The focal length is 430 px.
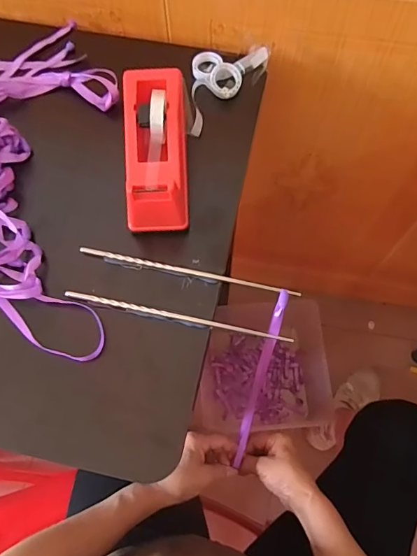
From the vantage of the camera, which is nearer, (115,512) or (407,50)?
(115,512)

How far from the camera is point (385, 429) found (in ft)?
2.137

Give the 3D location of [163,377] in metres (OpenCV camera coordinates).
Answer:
(-0.042, 0.093, 0.390)

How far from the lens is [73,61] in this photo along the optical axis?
1.834ft

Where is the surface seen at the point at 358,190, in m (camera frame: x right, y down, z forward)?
(0.271, -0.153, 0.803)

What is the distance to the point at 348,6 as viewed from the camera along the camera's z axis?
518 millimetres

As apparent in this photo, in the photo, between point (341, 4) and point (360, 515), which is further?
point (360, 515)

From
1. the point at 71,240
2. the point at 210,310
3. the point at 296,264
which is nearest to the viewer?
the point at 210,310

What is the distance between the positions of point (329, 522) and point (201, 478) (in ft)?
0.504

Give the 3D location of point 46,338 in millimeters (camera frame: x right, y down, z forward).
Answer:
(-157, 61, 413)

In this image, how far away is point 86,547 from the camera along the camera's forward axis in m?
0.428

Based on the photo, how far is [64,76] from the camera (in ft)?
1.739

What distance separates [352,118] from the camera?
0.655 metres

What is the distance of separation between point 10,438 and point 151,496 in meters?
0.192

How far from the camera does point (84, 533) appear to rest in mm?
431

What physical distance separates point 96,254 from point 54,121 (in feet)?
0.629

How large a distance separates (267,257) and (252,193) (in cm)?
25.7

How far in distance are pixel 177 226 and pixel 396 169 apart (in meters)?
0.462

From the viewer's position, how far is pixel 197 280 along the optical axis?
1.425ft

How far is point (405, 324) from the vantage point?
4.144 ft

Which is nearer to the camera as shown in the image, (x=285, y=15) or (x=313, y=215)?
(x=285, y=15)

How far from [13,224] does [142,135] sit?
0.156 m

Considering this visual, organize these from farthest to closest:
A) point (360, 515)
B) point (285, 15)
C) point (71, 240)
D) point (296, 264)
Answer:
point (296, 264), point (360, 515), point (285, 15), point (71, 240)
